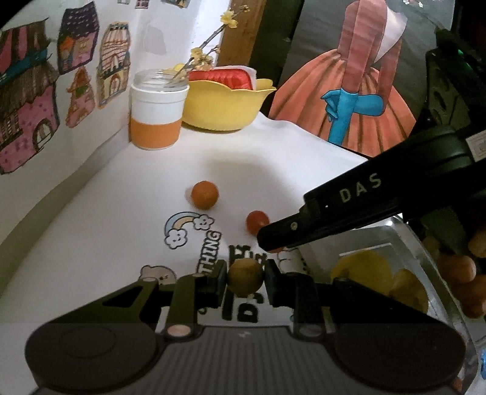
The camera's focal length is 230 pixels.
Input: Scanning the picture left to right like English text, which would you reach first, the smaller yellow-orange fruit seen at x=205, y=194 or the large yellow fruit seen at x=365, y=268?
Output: The smaller yellow-orange fruit
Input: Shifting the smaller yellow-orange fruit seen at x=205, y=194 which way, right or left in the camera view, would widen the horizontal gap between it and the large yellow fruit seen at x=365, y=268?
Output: Left
